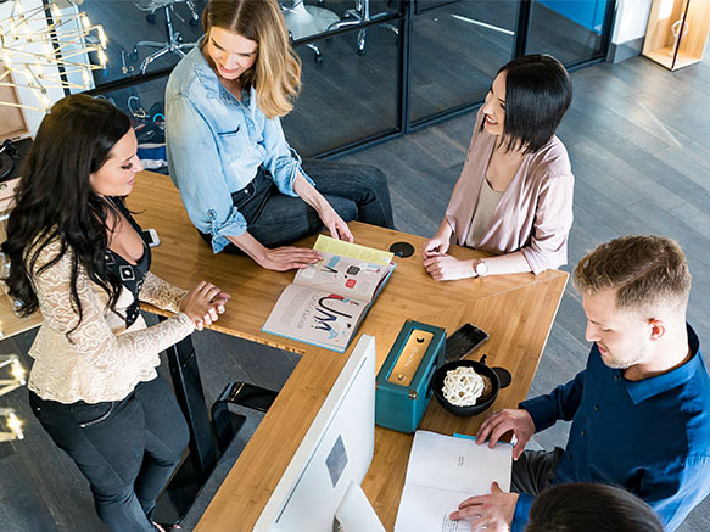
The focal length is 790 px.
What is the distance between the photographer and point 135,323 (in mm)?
2357

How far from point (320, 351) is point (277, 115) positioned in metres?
0.89

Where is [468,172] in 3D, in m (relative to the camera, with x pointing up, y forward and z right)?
(0.33, 2.77, 0.40)

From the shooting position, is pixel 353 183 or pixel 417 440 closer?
pixel 417 440

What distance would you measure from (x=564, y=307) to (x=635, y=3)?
269 cm

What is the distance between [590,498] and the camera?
1.27 metres

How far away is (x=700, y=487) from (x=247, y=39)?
1.74 metres

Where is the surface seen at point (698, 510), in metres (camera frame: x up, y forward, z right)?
(-0.91, 2.91, 1.27)

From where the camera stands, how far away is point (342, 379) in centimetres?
159

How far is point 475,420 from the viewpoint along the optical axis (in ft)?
6.92

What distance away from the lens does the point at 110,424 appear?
232cm

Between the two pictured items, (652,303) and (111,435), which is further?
(111,435)

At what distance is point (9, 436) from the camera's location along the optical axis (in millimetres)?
1653

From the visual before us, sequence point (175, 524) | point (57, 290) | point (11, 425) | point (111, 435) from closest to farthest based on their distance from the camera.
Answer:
point (11, 425) < point (57, 290) < point (111, 435) < point (175, 524)

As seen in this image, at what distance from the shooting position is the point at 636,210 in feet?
14.2

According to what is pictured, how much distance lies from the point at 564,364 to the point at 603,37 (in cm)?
302

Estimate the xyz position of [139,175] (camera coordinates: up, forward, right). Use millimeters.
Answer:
(348, 3033, -832)

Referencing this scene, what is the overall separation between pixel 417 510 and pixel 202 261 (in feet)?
3.84

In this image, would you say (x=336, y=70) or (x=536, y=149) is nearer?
(x=536, y=149)

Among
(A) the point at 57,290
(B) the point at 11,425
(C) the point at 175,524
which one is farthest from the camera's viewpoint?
(C) the point at 175,524

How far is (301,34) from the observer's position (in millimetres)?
4401

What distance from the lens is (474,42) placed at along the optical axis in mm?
5233

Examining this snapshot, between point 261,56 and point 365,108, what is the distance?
254 centimetres
